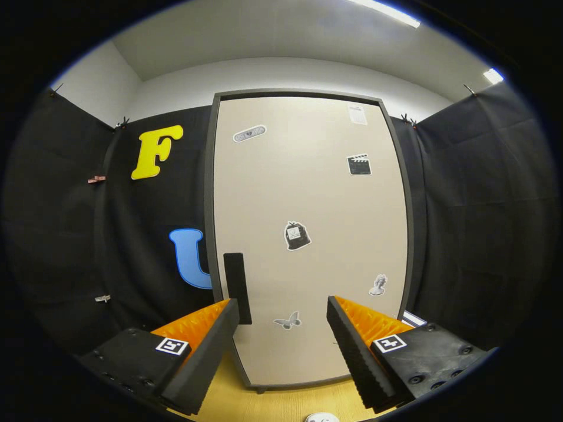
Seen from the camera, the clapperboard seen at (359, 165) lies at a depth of 0.317 meters.
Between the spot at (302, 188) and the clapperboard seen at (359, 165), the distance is 0.118 meters.
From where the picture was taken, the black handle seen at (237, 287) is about 0.289 meters away.
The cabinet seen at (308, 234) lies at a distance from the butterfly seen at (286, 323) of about 0.187 meters.
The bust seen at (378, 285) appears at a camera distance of 0.299 meters.
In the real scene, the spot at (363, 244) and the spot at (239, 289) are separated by 0.226 meters, point to point.
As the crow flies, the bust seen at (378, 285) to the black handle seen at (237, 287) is 0.254 meters.
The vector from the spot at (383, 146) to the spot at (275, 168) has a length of 0.218 meters.
